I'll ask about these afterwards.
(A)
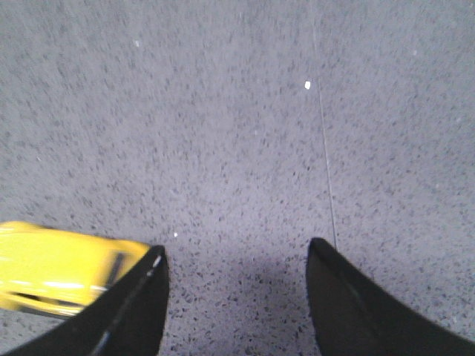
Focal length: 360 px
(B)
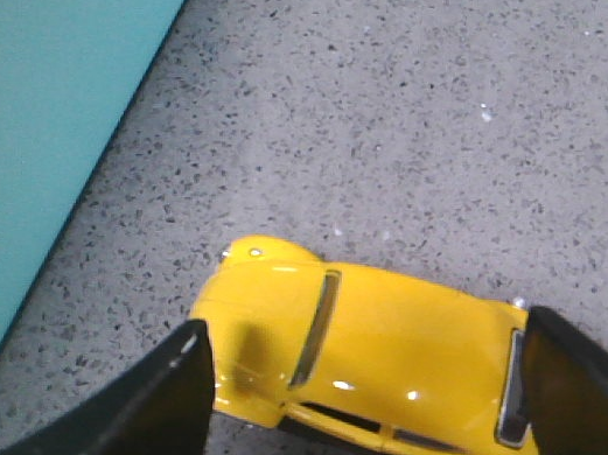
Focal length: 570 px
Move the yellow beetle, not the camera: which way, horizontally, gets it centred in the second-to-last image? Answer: right
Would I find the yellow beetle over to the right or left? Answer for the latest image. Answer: right
